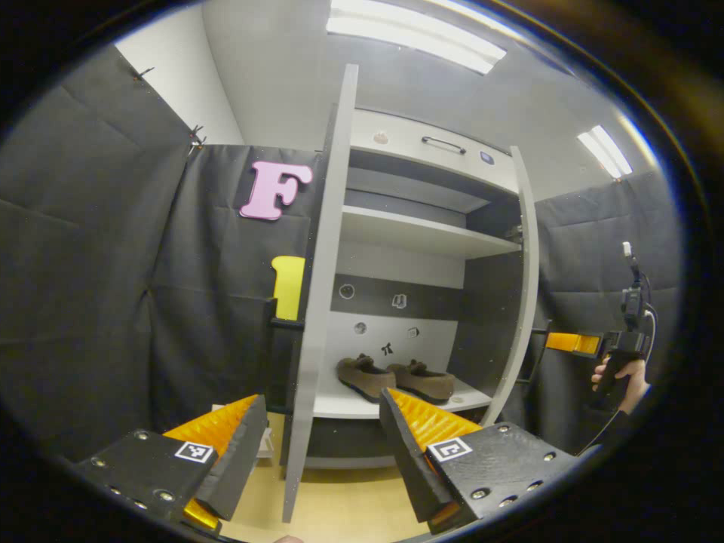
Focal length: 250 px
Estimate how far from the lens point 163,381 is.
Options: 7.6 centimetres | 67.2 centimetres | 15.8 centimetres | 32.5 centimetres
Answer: 67.2 centimetres
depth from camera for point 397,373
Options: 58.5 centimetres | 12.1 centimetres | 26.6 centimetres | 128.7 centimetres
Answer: 58.5 centimetres
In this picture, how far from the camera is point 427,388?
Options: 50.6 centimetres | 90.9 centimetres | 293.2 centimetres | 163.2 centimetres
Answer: 50.6 centimetres
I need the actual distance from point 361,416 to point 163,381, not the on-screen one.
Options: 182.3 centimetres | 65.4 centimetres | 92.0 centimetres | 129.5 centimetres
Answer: 92.0 centimetres
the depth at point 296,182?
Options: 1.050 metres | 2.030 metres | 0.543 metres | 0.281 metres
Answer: 1.050 metres
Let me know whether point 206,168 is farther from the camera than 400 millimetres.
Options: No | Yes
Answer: Yes
